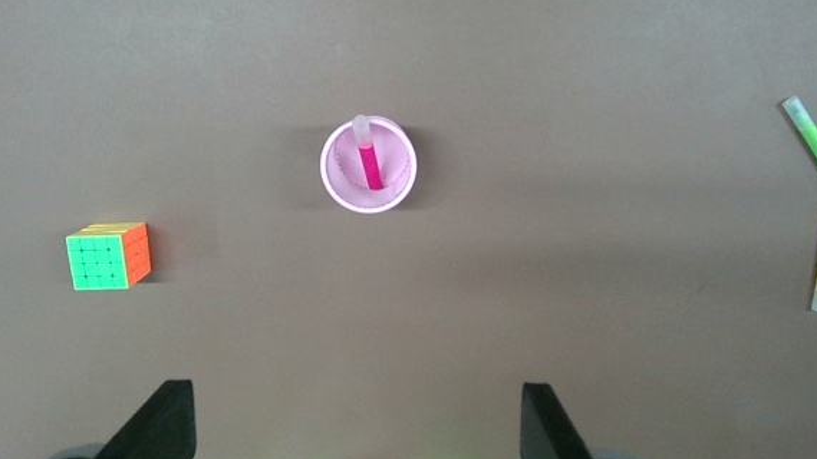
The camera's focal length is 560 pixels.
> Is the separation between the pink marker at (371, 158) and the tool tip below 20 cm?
No
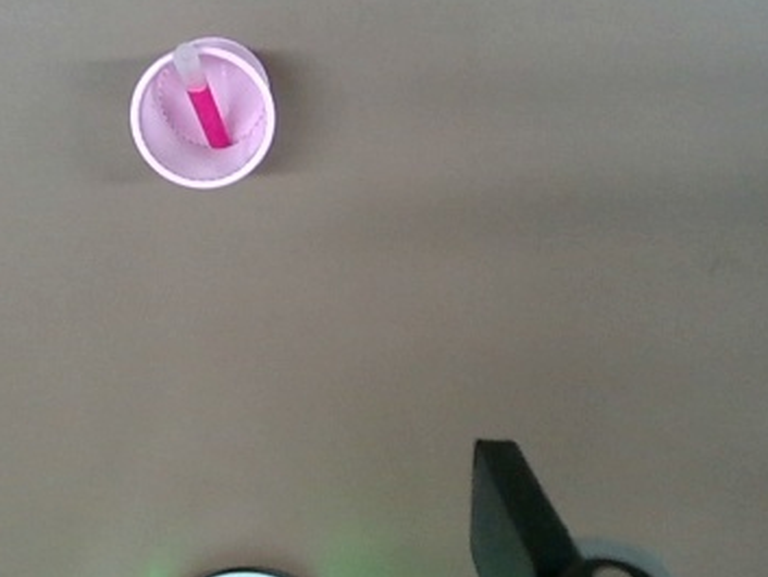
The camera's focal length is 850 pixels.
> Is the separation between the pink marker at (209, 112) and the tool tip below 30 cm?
No
